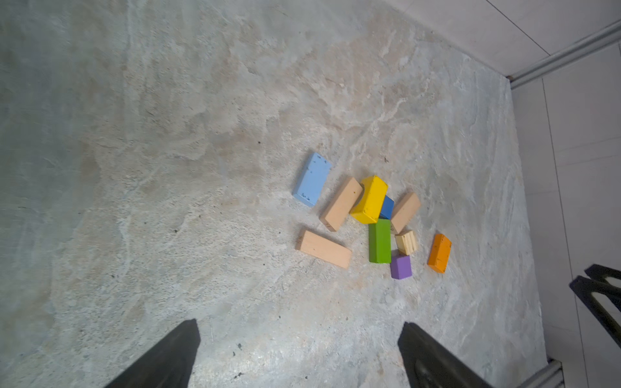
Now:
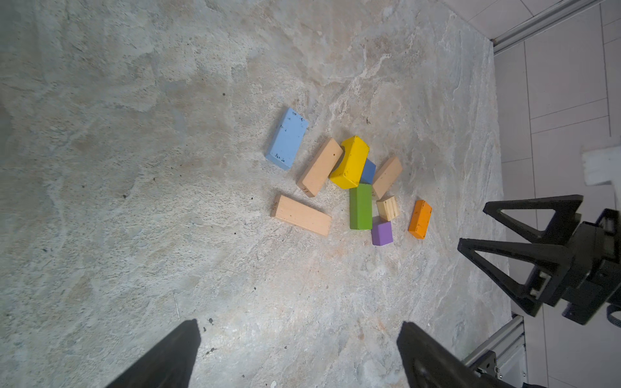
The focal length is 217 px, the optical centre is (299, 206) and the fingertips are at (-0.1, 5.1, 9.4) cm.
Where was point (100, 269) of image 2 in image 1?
[152, 294]
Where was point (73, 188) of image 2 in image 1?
[138, 224]
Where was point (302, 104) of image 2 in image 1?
[325, 147]
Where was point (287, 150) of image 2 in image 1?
[312, 189]
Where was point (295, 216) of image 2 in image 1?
[318, 250]
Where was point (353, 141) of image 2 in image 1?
[372, 181]
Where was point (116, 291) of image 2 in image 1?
[164, 314]
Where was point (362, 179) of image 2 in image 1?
[381, 215]
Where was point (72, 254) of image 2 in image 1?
[132, 280]
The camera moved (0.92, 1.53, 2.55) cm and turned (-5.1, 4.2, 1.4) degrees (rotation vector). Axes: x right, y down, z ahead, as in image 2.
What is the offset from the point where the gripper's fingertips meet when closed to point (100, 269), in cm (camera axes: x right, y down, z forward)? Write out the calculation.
In image 1: (152, 294)
Lens distortion: small
With the camera's turn undone = (152, 294) rotated by (5.1, -4.2, -1.4) degrees = (135, 280)
Shift in x = 135 - 100 = 35 px
Pixels from centre = 135 - 299 = -164 px
Depth = (focal length * move right - pixels from centre * move ahead) / shift = (217 * 0.92 - (-164) * 2.55) / 35 = (199.64 - (-418.2)) / 35 = 617.84 / 35 = 17.7 cm
Right of the camera: about -16.3 cm
Down from the camera: about 4.7 cm
Offset = (right, down, depth) - fingertips = (-16.3, 4.7, 17.7) - (-0.1, 5.1, 9.4) = (-16.2, -0.4, 8.3) cm
Is that point where the fingertips would close? no
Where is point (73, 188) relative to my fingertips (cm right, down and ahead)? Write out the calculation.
In image 1: (138, 224)
Lens distortion: small
With the camera's turn undone = (138, 224) rotated by (5.1, -4.2, -1.4) degrees = (113, 209)
Shift in x = 113 - 73 = 40 px
Pixels from centre = 113 - 299 = -186 px
Depth = (focal length * move right - pixels from centre * move ahead) / shift = (217 * 0.92 - (-186) * 2.55) / 40 = (199.64 - (-474.3)) / 40 = 673.94 / 40 = 16.8 cm
Right of the camera = (x - centre x) * depth / focal length = (73 - 299) * 16.8 / 217 = -17.5 cm
Down from the camera = (y - centre y) * depth / focal length = (188 - 206) * 16.8 / 217 = -1.4 cm
Offset = (right, down, depth) - fingertips = (-17.5, -1.4, 16.8) - (-0.1, 5.1, 9.4) = (-17.4, -6.5, 7.4) cm
Is that point where the fingertips would close? no
